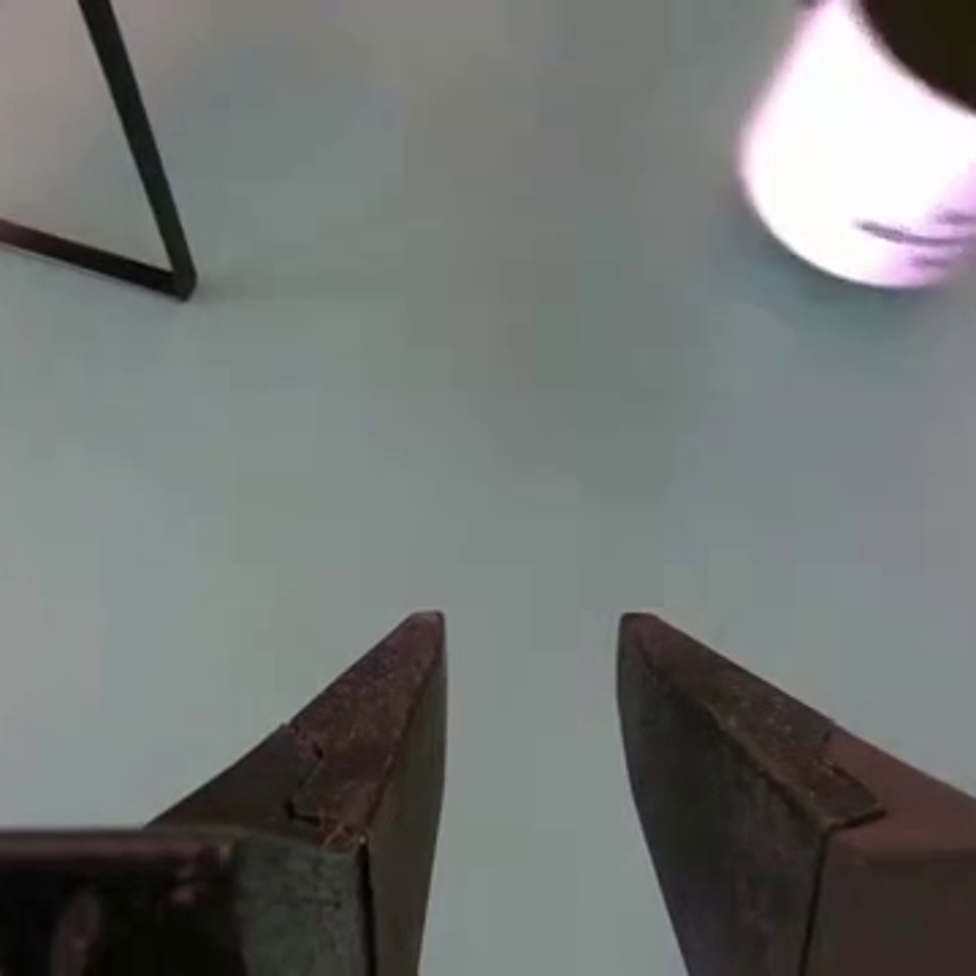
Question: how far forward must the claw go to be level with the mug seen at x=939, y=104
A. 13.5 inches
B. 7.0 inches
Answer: B

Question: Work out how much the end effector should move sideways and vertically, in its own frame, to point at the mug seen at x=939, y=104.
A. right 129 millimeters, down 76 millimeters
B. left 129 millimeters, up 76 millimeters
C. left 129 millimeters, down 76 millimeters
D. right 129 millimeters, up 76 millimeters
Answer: D

